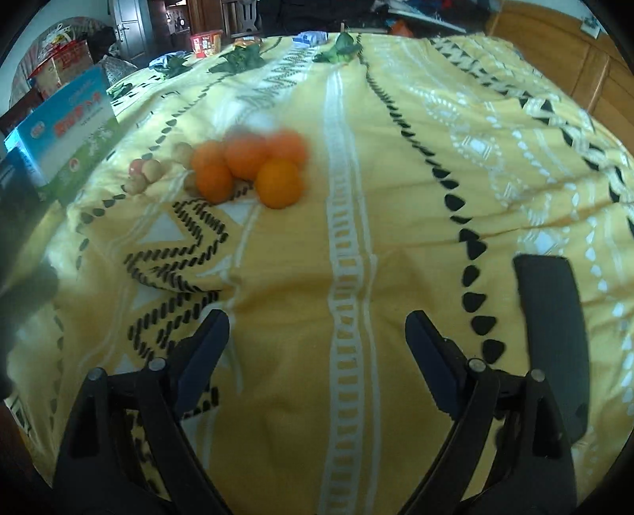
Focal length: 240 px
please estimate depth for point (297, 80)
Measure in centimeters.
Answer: 35.7 centimeters
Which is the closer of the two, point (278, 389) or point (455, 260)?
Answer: Point (278, 389)
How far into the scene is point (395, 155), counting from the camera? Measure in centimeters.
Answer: 19.6 centimeters
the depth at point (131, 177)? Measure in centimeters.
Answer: 20.0 centimeters
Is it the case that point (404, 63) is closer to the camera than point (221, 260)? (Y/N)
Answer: N
